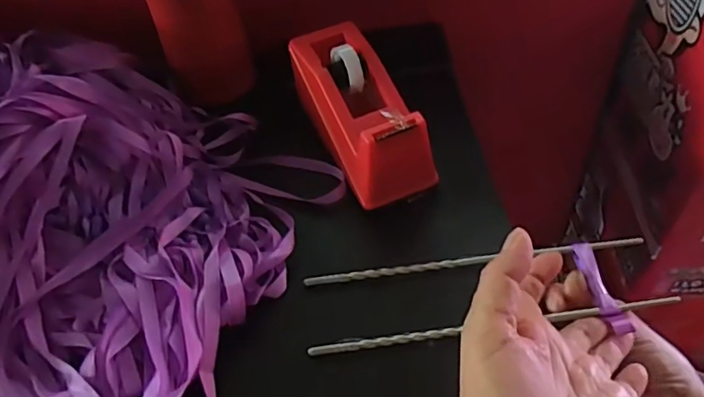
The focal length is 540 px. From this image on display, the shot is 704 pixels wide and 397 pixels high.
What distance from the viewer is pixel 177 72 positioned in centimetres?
48.4

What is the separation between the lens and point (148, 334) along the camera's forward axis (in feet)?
1.050

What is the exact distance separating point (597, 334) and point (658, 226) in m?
0.288

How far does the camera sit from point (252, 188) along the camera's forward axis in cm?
42.8

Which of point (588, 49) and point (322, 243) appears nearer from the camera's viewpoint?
point (322, 243)

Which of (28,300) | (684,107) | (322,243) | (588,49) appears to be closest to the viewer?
(28,300)

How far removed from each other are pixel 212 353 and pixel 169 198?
13.3 cm

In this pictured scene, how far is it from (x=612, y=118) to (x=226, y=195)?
474 millimetres

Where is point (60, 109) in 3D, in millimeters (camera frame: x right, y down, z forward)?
(-211, -64, 394)

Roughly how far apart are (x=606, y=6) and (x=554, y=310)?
0.368 m

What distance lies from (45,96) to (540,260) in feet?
1.167

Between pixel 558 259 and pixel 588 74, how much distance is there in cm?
37.1

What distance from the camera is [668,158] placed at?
51.7 centimetres

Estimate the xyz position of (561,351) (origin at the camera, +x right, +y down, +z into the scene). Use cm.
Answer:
(10.2, 7.5, 26.4)

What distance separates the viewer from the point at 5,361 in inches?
13.25

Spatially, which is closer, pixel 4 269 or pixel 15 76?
pixel 4 269

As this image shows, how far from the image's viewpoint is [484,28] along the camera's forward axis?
23.21 inches

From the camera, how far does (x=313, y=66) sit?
417mm

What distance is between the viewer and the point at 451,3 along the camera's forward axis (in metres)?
0.588

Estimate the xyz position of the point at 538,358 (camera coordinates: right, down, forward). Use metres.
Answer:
(0.082, 0.071, 0.241)

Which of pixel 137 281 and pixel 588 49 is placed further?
pixel 588 49

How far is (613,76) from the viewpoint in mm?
628

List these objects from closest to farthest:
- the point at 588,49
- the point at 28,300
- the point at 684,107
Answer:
1. the point at 28,300
2. the point at 684,107
3. the point at 588,49
